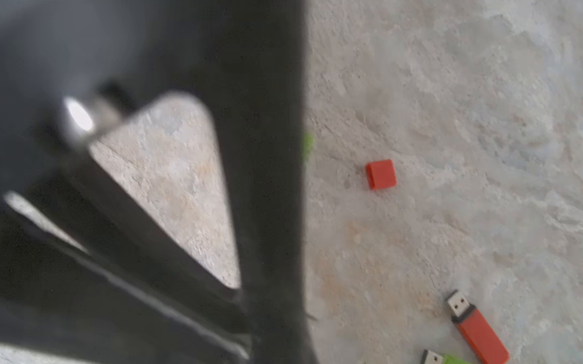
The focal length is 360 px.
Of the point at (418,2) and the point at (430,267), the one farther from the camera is the point at (418,2).
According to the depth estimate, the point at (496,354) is 24.4 cm from the camera.
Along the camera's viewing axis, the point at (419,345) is 23.9 cm out.
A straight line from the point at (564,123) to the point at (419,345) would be 20.1 cm long.
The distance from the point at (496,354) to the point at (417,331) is 5.3 cm.
